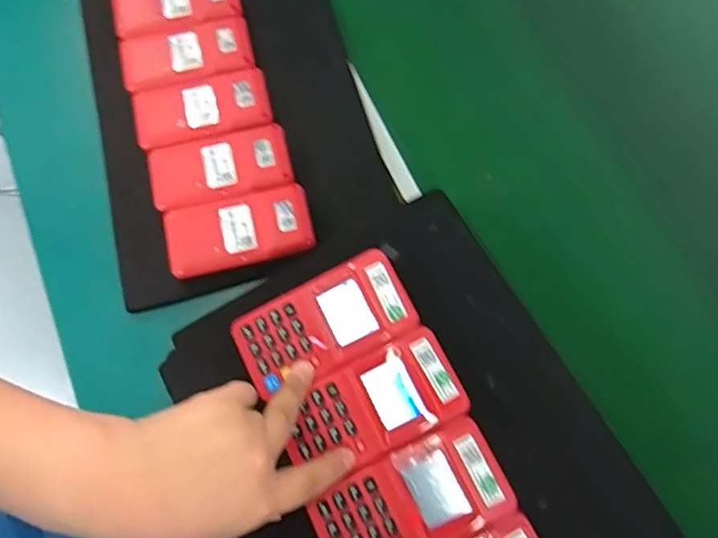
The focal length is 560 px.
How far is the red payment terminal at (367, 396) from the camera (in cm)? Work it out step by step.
Endpoints: (287, 451), (451, 365)
Real span ≈ 12.3 cm
Span in pixels = √((451 - 287)² + (451 - 365)²) = 185 px
Distance from the camera = focal length × real span / span in pixels = 560 × 12.3 / 185 = 37.2 cm
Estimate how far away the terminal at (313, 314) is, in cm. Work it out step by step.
Endpoints: (244, 366), (401, 284)
Real span ≈ 12.3 cm
Span in pixels = √((401 - 244)² + (366 - 284)²) = 177 px
Distance from the camera = focal length × real span / span in pixels = 560 × 12.3 / 177 = 38.9 cm
